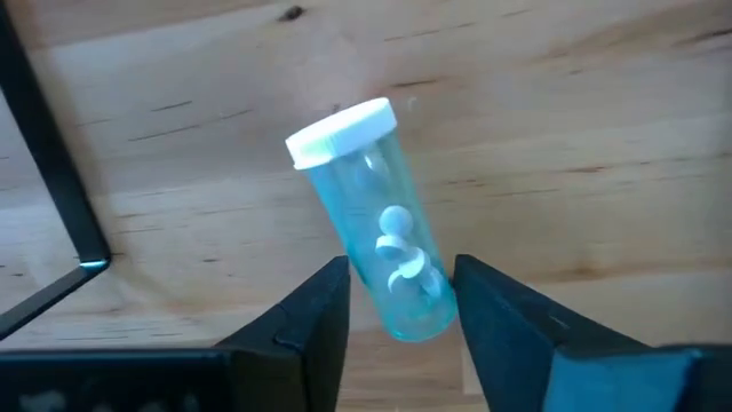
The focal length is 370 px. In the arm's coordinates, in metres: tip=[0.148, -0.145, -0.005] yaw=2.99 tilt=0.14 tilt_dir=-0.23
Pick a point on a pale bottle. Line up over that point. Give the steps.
Pale bottle: pixel (378, 223)
Where the gripper would land: (409, 269)
Offset right in the picture ~ -0.008 m
Offset up in the picture ~ 0.019 m
Picture right, in the arm's axes = (cos(yaw), sin(yaw)) = (cos(2.99), sin(2.99)) = (-0.989, 0.151)
Picture up, in the arm's axes = (-sin(yaw), cos(yaw)) = (-0.151, -0.989)
Move = offset right * picture right + offset up * picture up = -0.008 * (-0.989, 0.151) + 0.019 * (-0.151, -0.989) = (0.005, -0.020) m
Goal = tip + move = (0.148, -0.145) + (0.005, -0.020) = (0.153, -0.165) m
Distance to move = sqrt(0.005**2 + (-0.020)**2) = 0.021 m
Already lined up (within 0.02 m)? 0.021 >= 0.02, so no
